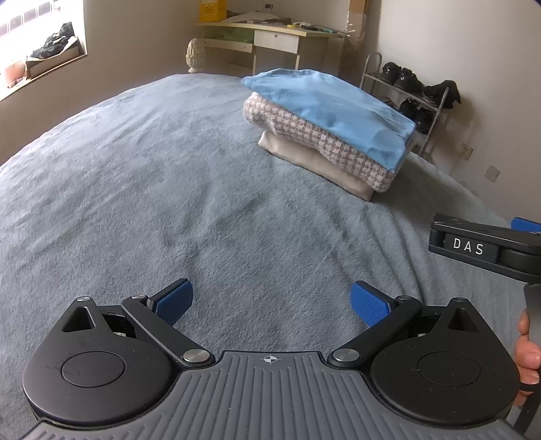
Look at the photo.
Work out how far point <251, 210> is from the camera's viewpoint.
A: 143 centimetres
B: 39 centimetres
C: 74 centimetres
B

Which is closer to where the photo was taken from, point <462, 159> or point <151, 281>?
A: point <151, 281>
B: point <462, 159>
A

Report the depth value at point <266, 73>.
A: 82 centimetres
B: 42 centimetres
B

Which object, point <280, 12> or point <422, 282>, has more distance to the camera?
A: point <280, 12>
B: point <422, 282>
A

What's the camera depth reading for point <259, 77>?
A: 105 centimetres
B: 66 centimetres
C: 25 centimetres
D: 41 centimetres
D

